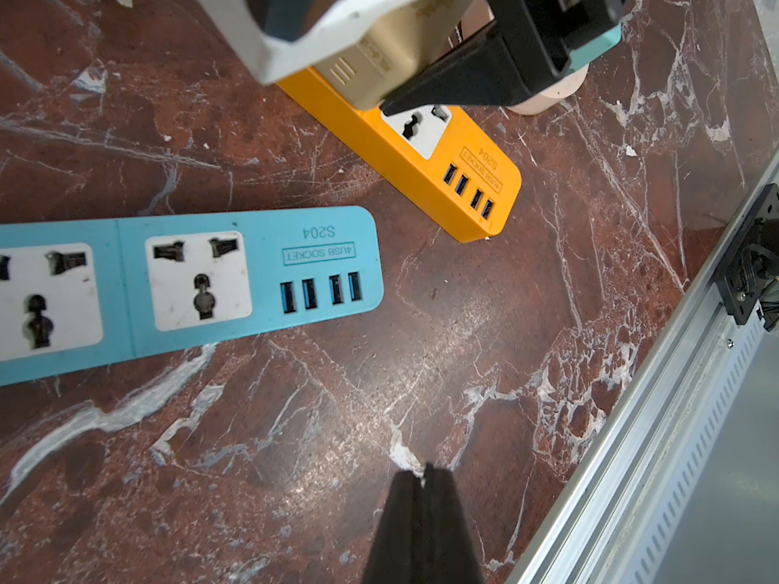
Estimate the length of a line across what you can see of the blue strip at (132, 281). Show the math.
Real size ≈ 4.9 cm
Edges: (127, 218), (140, 358)
Apparent size = √((140 − 127)² + (358 − 218)²) = 141 px
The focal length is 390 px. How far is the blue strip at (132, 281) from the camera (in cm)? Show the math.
Depth = focal length × real size ÷ apparent size = 390 × 4.9 ÷ 141 = 13.6 cm
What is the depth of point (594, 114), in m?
0.343
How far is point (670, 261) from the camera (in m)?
0.390
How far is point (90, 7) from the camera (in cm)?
16.8
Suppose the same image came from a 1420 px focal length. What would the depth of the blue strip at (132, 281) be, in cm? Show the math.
Depth = focal length × real size ÷ apparent size = 1420 × 4.9 ÷ 141 = 49.3 cm
